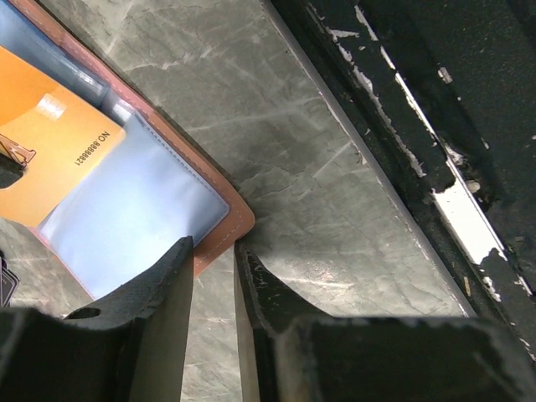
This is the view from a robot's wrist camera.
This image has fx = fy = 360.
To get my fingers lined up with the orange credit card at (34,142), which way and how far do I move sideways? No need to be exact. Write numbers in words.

left: seven centimetres

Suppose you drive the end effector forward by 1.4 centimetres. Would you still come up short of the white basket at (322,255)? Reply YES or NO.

white basket not found

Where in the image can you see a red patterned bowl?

red patterned bowl not found

